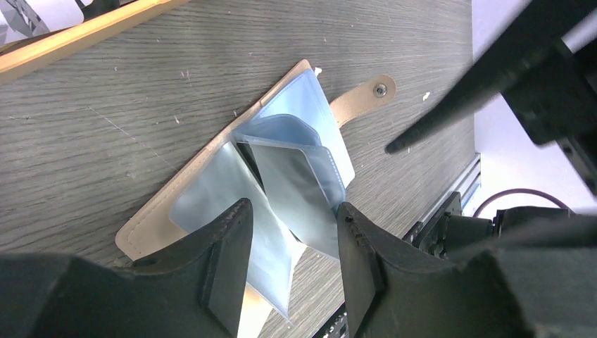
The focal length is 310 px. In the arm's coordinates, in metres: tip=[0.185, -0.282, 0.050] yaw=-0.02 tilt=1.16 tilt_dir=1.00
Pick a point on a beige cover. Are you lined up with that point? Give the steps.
Beige cover: at (150, 232)
Spot straight below the gripper: (293, 207)
Error right in the picture ≈ -0.052 m
Error up in the picture ≈ -0.009 m
Picture right, in the arm's axes = (cos(yaw), sin(yaw)) = (cos(-0.02), sin(-0.02)) = (1.000, -0.020)
Picture up, in the arm's axes = (-sin(yaw), cos(yaw)) = (0.020, 1.000)
Move = error right × picture right + error up × picture up = -0.052 × (1.000, -0.020) + (-0.009) × (0.020, 1.000) = (-0.052, -0.008) m
Target = tip + move = (0.185, -0.282) + (-0.052, -0.008) = (0.133, -0.290) m
Distance to move = √((-0.052)² + (-0.008)²) = 0.053 m
Lined up (within 0.02 m)? 0.053 ≥ 0.02, so no
